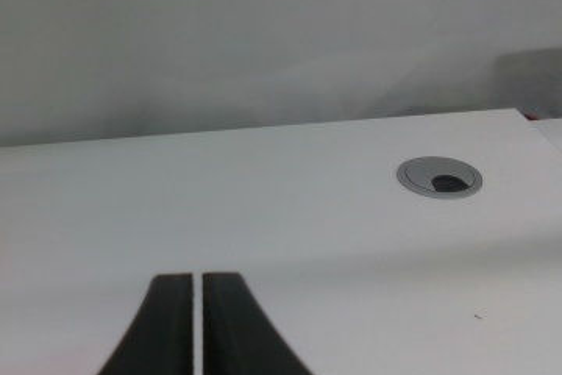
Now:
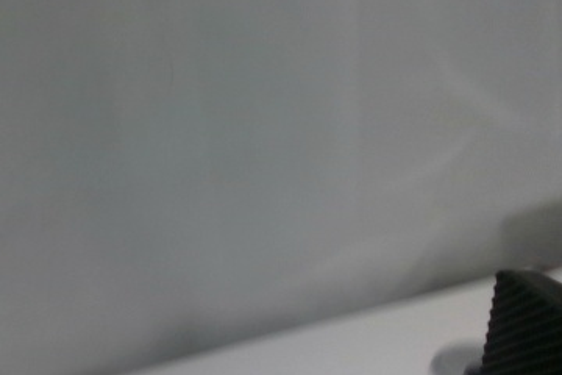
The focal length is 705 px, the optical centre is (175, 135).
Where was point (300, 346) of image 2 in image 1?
[261, 140]
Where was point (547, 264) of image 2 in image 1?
[530, 114]
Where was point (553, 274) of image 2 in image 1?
[534, 123]
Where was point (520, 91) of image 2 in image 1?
out of view
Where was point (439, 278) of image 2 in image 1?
[418, 106]
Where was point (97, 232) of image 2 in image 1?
out of view
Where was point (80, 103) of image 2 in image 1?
out of view
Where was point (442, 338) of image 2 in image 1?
[415, 151]
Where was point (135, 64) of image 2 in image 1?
out of view
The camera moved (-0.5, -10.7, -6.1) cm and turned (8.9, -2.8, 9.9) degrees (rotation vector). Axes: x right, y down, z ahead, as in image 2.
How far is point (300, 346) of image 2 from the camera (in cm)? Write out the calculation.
Match in image 1: (261, 140)
Lens distortion: small
With the camera's turn undone = (261, 140) rotated by (-8.9, 2.8, -9.9) degrees = (306, 232)
Parallax in y = 232 − 346 = -114 px
Pixels from centre = 232 − 135 = 97 px
Depth = (focal length × move down − pixels from centre × move ahead) ÷ parallax = (705 × (-10.7) − 97 × (-6.1)) ÷ (-114) = (-7543.5 − (-591.7)) ÷ (-114) = -6951.8 ÷ (-114) = 61.0 cm
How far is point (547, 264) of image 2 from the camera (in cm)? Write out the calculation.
Match in image 1: (530, 114)
Lens distortion: small
With the camera's turn undone = (530, 114) rotated by (-8.9, 2.8, -9.9) degrees = (575, 159)
Parallax in y = 159 − 264 = -105 px
Pixels from centre = 159 − 135 = 24 px
Depth = (focal length × move down − pixels from centre × move ahead) ÷ parallax = (705 × (-10.7) − 24 × (-6.1)) ÷ (-105) = (-7543.5 − (-146.4)) ÷ (-105) = -7397.1 ÷ (-105) = 70.4 cm
